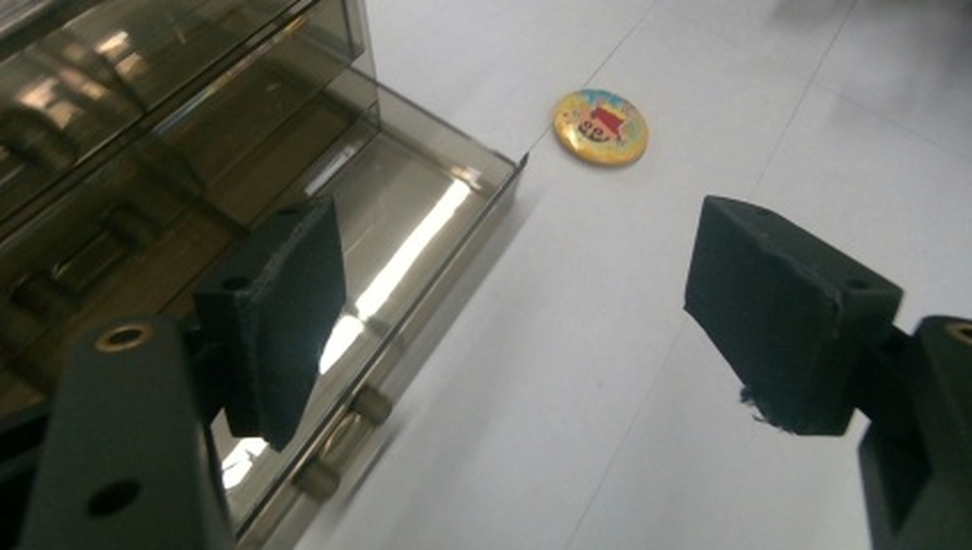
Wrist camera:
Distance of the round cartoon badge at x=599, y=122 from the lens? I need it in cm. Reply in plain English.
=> The round cartoon badge at x=599, y=122 sits about 22.1 centimetres away.
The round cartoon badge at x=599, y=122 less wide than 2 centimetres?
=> No
